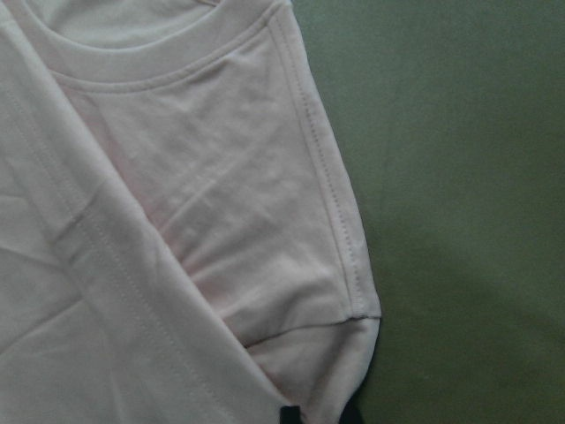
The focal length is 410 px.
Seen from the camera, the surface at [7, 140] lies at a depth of 7.2 inches.
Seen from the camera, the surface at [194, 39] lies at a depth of 7.1 inches.
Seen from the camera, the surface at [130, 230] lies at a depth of 6.5 inches.
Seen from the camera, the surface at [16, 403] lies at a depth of 6.6 inches.
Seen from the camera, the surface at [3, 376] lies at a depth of 6.7 inches.
